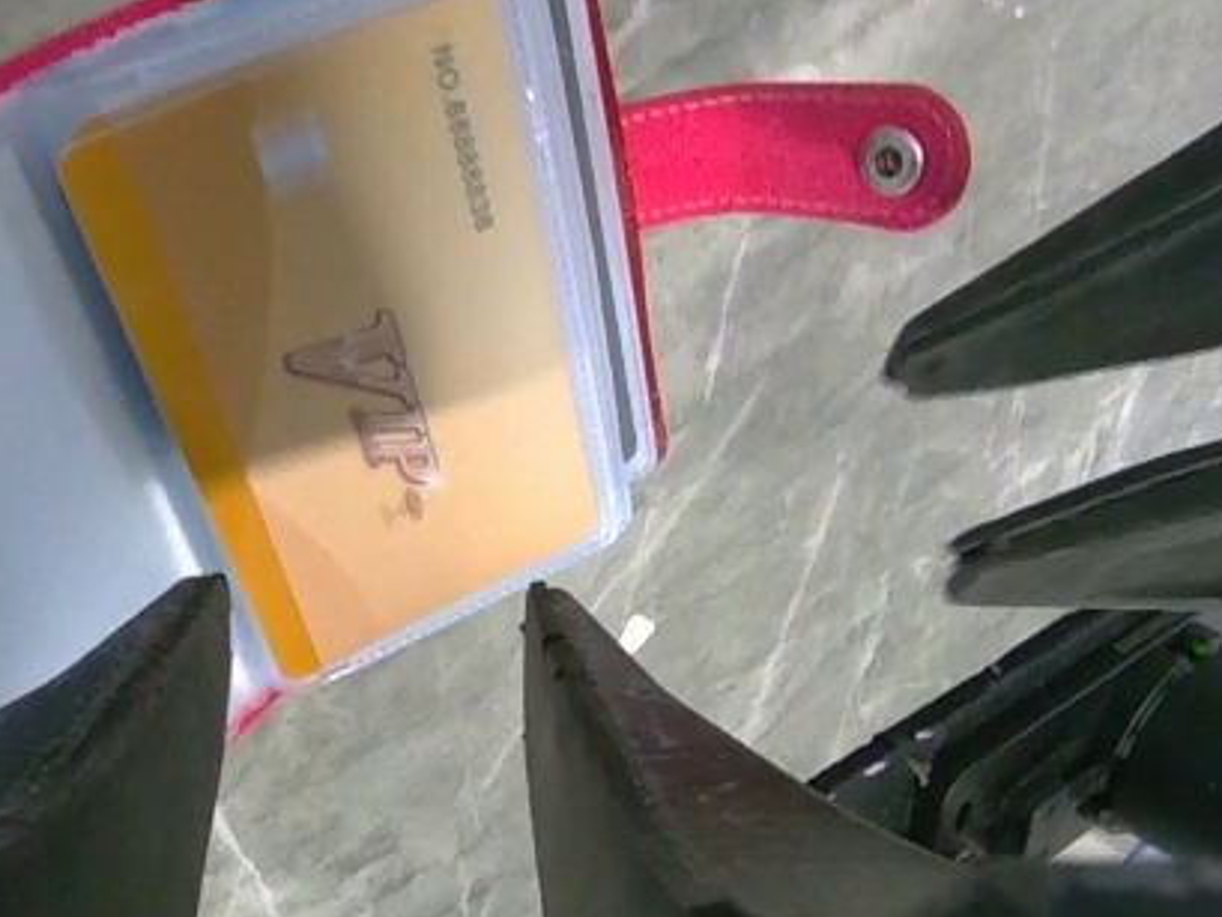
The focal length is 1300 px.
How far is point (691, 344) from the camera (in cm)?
23.0
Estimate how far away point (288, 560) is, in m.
0.179
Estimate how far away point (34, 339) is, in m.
0.154
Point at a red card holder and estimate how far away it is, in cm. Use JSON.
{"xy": [823, 150], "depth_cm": 20.1}
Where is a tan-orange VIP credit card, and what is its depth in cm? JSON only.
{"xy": [312, 216], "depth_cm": 15.7}
